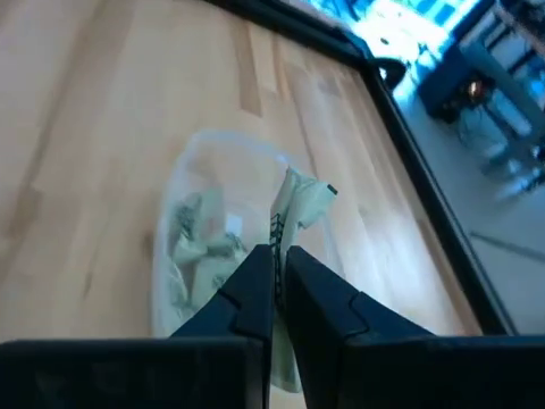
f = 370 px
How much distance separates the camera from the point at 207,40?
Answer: 39.2 cm.
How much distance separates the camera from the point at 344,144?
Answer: 39.7 cm.
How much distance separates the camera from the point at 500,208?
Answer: 278.9 cm.
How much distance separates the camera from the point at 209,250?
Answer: 21.2 cm.
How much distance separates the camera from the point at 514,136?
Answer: 312.3 cm.
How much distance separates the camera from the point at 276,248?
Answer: 10.7 cm.
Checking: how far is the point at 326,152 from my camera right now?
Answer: 36.9 cm.
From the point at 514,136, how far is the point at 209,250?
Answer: 358.5 cm.
